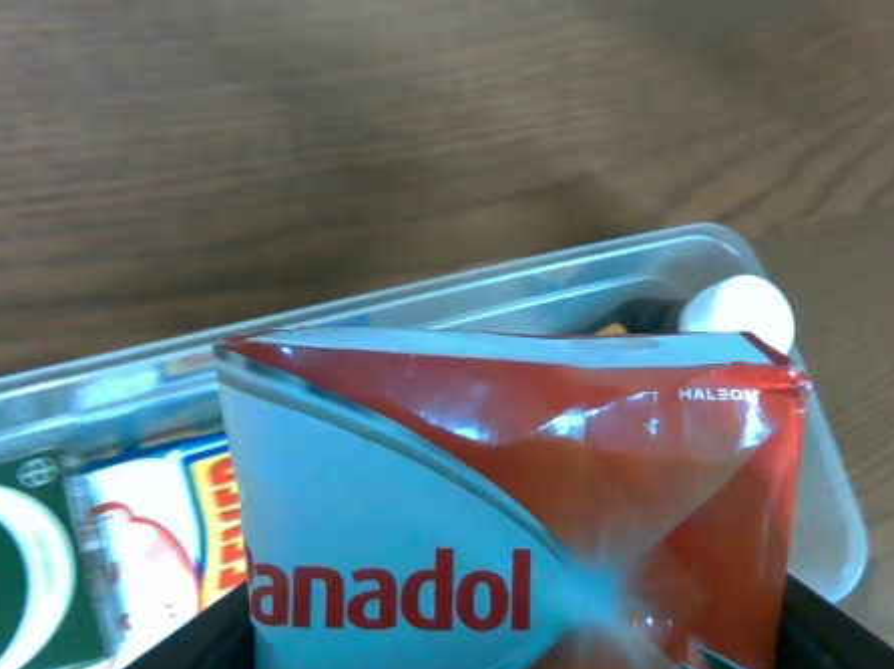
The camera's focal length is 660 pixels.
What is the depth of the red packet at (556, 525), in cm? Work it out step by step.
Real size ≈ 5.9 cm
Edges: (243, 524), (789, 527)
Apparent size = sqrt((789 - 243)^2 + (527 - 524)^2) = 546 px
Depth = focal length * real size / apparent size = 660 * 5.9 / 546 = 7.1 cm
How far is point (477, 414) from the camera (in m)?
0.07
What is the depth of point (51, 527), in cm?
18.2
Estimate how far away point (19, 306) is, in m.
0.24
